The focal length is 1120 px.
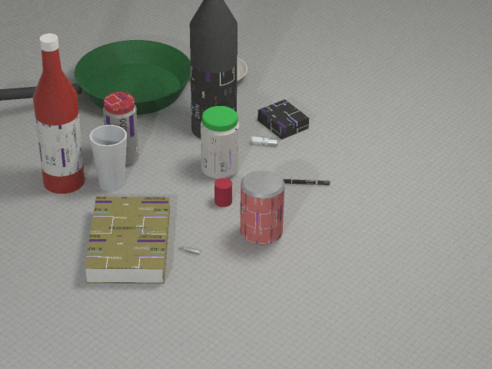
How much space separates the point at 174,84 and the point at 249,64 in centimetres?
17.9

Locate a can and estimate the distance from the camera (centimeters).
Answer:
(261,207), 186.0 centimeters

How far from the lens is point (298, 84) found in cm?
231.9

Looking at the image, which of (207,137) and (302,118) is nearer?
(207,137)

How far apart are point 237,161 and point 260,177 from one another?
0.578 feet

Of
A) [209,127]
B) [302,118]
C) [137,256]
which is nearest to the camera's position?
[137,256]

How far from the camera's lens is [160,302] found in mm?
1800

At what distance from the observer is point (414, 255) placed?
6.231 feet

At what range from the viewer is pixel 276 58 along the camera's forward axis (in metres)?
2.397

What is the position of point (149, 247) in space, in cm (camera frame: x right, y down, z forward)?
(-16.0, 10.4, 185.7)

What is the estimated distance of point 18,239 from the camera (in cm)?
191.8

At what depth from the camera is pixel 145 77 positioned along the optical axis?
2.324m

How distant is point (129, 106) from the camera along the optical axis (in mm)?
2010

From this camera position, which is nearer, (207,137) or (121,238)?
(121,238)

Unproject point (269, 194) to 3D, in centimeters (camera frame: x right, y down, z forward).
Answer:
(3.9, 1.7, 184.9)

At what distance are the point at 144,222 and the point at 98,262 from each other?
12.4cm

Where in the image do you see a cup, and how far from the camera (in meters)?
(109, 156), 1.968 meters

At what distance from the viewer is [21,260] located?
6.154 feet

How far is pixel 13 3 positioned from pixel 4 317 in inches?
40.63
